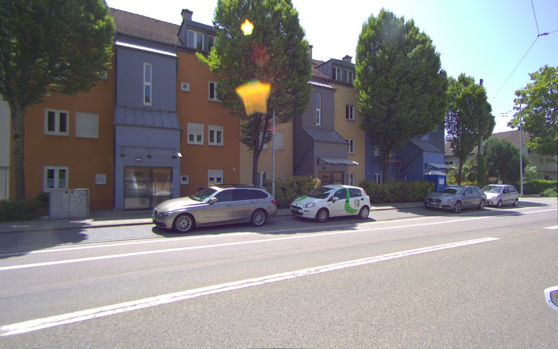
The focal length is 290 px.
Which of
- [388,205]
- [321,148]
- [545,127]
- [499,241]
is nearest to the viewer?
[499,241]

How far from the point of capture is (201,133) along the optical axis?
17729 mm

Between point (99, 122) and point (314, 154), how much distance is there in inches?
486

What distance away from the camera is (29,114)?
13.6 metres

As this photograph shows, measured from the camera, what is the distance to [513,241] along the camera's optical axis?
22.2 feet

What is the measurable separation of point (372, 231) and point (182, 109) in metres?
13.4

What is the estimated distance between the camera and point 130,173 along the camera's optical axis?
13.6 meters

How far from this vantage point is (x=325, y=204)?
12264mm

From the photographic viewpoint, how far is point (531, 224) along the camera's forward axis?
965 centimetres

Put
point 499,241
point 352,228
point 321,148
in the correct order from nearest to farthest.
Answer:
point 499,241, point 352,228, point 321,148

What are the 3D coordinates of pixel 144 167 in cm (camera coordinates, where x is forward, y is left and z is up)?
(1386, 664, 43)

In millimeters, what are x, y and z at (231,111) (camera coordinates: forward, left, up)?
(15348, 2647, 3374)

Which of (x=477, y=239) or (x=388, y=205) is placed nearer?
(x=477, y=239)

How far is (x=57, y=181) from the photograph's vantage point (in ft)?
47.0

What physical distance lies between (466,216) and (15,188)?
18.7 meters

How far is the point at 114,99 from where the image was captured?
14.5 meters

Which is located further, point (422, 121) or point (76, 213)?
point (422, 121)

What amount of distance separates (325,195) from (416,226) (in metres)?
3.98

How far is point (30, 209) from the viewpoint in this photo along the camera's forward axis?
1039cm

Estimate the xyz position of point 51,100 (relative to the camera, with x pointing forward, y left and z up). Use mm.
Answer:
(14093, 11317, 3583)

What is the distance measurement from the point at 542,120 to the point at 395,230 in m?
39.3

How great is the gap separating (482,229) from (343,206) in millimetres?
5318
